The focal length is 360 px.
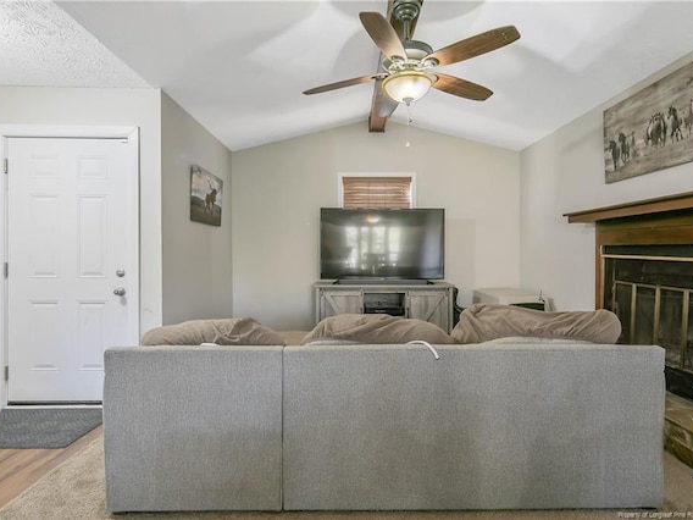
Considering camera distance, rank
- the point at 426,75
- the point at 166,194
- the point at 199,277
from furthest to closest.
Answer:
the point at 199,277
the point at 166,194
the point at 426,75

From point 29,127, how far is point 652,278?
478 centimetres

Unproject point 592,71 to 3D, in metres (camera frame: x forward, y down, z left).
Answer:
(2.65, -1.44, -1.88)

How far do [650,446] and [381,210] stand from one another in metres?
3.38

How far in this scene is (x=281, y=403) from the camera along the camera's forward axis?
4.99ft

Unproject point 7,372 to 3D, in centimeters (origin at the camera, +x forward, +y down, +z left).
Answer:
(283, 87, 260)

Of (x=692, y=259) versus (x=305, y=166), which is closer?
(x=692, y=259)

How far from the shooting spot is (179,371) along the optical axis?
1.53m

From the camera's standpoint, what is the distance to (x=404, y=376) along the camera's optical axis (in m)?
1.50

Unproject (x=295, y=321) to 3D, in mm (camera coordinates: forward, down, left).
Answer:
(4710, 812, 661)

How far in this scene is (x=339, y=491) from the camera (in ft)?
5.03

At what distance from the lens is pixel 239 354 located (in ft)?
5.01

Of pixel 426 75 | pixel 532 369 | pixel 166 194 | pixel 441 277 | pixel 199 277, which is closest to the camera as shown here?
pixel 532 369

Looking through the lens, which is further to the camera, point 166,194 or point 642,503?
point 166,194

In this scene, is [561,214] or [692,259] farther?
[561,214]

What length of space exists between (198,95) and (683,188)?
3652 millimetres

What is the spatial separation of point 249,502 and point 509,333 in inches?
53.6

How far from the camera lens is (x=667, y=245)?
237 centimetres

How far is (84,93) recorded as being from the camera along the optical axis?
2.75 metres

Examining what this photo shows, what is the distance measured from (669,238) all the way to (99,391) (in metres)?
4.30

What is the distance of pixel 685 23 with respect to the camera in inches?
78.7

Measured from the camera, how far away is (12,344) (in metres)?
2.84

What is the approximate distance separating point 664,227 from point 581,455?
71.4 inches
